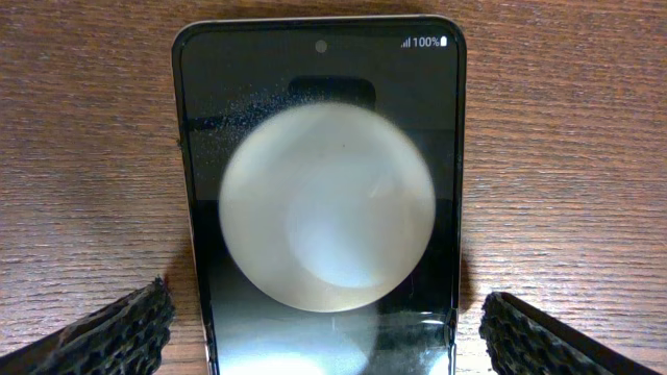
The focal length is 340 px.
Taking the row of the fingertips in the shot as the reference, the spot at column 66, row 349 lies below it.
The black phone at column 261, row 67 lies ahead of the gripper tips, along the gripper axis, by 15 mm.
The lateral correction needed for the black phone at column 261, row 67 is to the left.
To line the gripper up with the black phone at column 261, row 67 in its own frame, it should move 17 mm left and 63 mm up.
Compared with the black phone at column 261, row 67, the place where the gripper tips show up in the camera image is lower.
